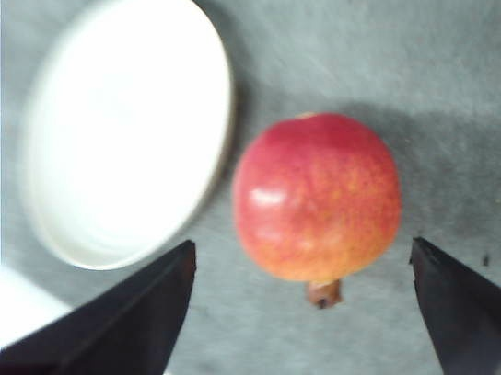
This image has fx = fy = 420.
how wide would u say the pomegranate is
1: 73 millimeters
2: 45 millimeters

1

How far is the pomegranate from me, looking through this camera?
1: 105 millimeters
2: 160 millimeters

2

